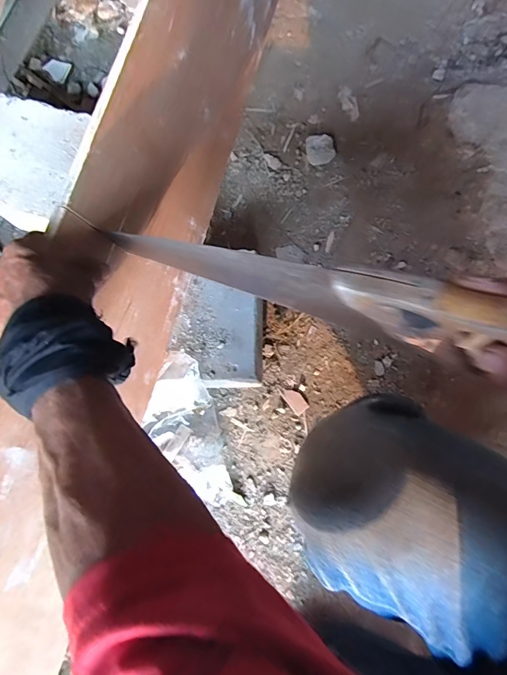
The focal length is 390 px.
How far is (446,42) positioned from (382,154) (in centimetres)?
29.5

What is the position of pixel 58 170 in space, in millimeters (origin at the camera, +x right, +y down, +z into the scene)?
(-325, -278, 650)

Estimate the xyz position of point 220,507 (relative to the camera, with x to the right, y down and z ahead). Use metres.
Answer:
(-0.053, 0.276, 0.633)

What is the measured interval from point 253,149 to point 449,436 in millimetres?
638

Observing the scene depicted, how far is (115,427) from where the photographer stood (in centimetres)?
24.9

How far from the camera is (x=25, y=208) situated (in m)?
0.635

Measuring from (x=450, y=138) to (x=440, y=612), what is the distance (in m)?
0.698

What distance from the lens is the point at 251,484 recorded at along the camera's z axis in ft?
2.105

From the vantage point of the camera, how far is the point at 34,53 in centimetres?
81.0

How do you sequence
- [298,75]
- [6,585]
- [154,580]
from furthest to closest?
[298,75]
[6,585]
[154,580]

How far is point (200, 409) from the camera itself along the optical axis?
66.4cm

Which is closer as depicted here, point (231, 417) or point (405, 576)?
point (405, 576)

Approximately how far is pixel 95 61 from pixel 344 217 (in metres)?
0.610

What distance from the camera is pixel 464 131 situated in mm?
657

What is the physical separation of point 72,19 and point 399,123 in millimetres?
711

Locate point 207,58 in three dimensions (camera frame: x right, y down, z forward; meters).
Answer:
(-0.061, -0.371, 0.517)

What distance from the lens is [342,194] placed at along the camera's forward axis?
0.710m

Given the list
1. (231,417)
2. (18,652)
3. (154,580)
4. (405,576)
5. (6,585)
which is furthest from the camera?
(231,417)

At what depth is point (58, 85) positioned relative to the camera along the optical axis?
789 mm

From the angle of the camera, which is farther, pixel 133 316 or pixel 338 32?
pixel 338 32

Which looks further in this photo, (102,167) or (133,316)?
(133,316)

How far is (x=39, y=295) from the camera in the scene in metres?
0.303

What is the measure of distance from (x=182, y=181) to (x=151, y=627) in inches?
19.60
